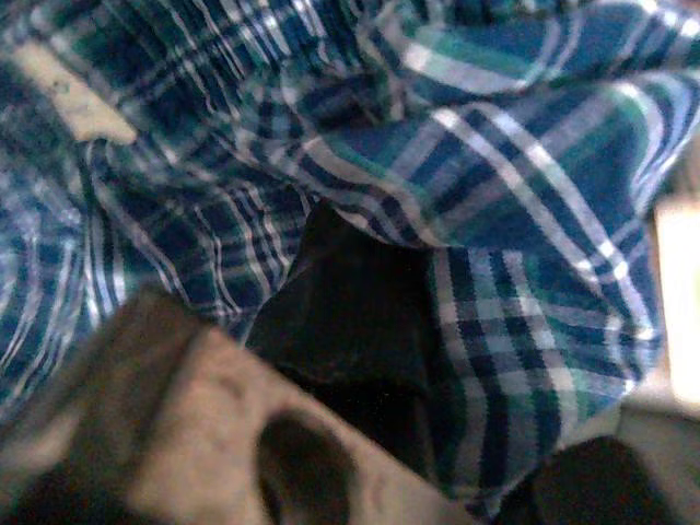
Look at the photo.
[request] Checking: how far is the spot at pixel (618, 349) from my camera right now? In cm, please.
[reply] Approx. 7.5 centimeters.
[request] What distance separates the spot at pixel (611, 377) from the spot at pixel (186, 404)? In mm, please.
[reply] Approx. 69 millimeters.
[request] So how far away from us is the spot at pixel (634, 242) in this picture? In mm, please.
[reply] Approx. 69 millimeters.
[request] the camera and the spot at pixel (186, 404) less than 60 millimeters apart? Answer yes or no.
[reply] Yes.
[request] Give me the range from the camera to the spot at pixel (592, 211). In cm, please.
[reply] Approx. 6.6 centimeters.
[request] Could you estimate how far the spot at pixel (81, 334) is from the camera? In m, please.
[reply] Approx. 0.153 meters.
